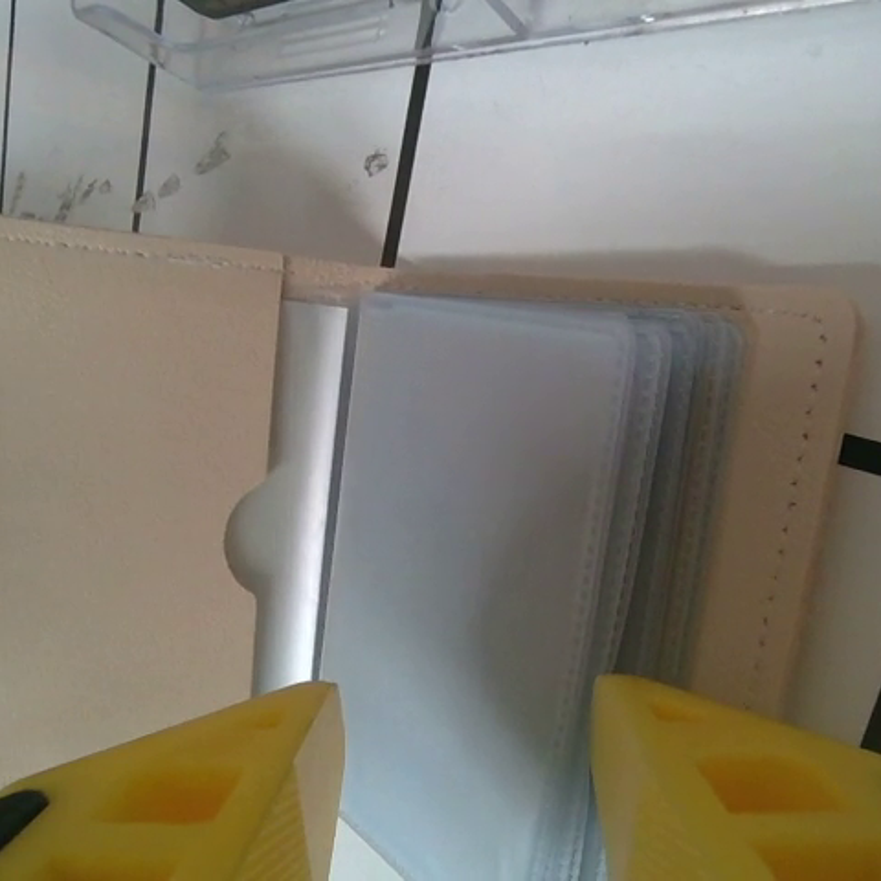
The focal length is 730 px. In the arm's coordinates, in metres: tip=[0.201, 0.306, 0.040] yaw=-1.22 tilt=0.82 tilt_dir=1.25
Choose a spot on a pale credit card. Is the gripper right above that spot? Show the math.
Pale credit card: pixel (307, 423)
Where the gripper would land: (536, 684)
Gap right in the image: about -0.052 m
Gap up in the image: about 0.040 m
Image right, in the arm's axes = (cos(yaw), sin(yaw)) = (cos(-1.22), sin(-1.22)) = (0.344, -0.939)
Image up, in the arm's axes = (-sin(yaw), cos(yaw)) = (0.939, 0.344)
Move = gap right * image right + gap up * image up = -0.052 * (0.344, -0.939) + 0.040 * (0.939, 0.344) = (0.020, 0.063) m
New position = tip + move = (0.201, 0.306) + (0.020, 0.063) = (0.221, 0.369) m
Distance to move = sqrt(0.020^2 + 0.063^2) = 0.066 m
Lined up (within 0.02 m)? 0.066 >= 0.02, so no
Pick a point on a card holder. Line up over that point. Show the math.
Card holder: pixel (105, 498)
Where the gripper would land: (536, 684)
Gap right in the image: about -0.068 m
Gap up in the image: about 0.027 m
Image right, in the arm's axes = (cos(yaw), sin(yaw)) = (cos(-1.22), sin(-1.22)) = (0.344, -0.939)
Image up, in the arm's axes = (-sin(yaw), cos(yaw)) = (0.939, 0.344)
Move = gap right * image right + gap up * image up = -0.068 * (0.344, -0.939) + 0.027 * (0.939, 0.344) = (0.002, 0.073) m
New position = tip + move = (0.201, 0.306) + (0.002, 0.073) = (0.203, 0.379) m
Distance to move = sqrt(0.002^2 + 0.073^2) = 0.073 m
Lined up before the move (within 0.02 m)? 0.073 >= 0.02, so no
